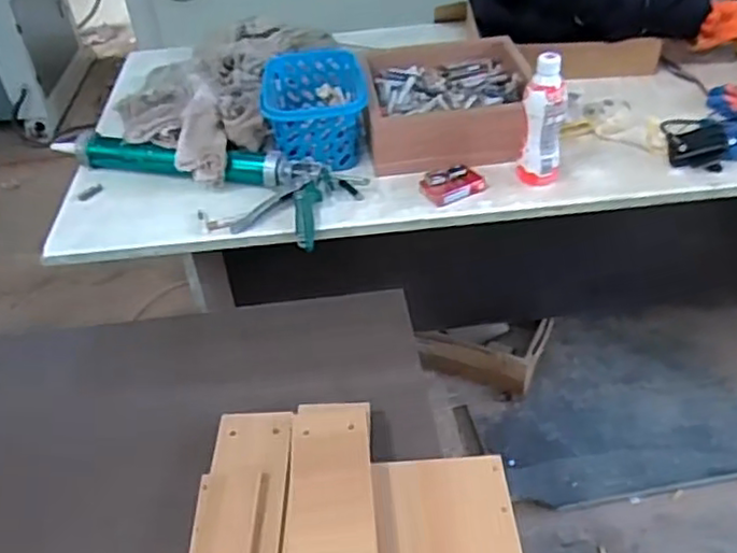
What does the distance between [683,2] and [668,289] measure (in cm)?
85.4

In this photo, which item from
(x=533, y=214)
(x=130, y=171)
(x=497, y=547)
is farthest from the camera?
(x=130, y=171)

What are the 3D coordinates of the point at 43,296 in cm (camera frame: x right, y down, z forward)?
(-97.1, 5.9, 210.6)

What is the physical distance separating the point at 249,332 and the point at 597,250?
1069 mm

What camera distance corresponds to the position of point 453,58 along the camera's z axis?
4.328 feet

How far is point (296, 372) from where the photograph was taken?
3.941 ft

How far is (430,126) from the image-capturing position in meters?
1.146

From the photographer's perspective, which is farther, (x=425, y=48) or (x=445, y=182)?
(x=425, y=48)

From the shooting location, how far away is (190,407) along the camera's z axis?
1207mm

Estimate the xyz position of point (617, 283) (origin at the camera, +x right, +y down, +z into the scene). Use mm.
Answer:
(677, 19, 1919)

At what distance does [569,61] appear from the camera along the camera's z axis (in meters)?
1.402

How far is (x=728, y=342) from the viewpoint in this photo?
5.753 ft

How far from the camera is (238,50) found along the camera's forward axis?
1.418 m

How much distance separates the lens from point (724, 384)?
170.0cm

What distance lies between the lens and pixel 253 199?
1108 mm

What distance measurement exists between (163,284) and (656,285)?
54.96 inches

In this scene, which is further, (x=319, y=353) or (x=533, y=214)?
(x=319, y=353)

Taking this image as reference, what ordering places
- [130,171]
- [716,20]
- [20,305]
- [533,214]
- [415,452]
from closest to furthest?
[415,452]
[533,214]
[130,171]
[716,20]
[20,305]

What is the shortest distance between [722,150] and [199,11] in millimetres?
1957

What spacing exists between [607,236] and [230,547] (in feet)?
4.623

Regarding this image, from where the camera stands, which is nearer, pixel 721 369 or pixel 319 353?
pixel 319 353

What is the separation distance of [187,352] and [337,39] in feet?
2.586

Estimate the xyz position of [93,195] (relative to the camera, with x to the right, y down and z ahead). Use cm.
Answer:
(-45.5, -13.4, 116.3)
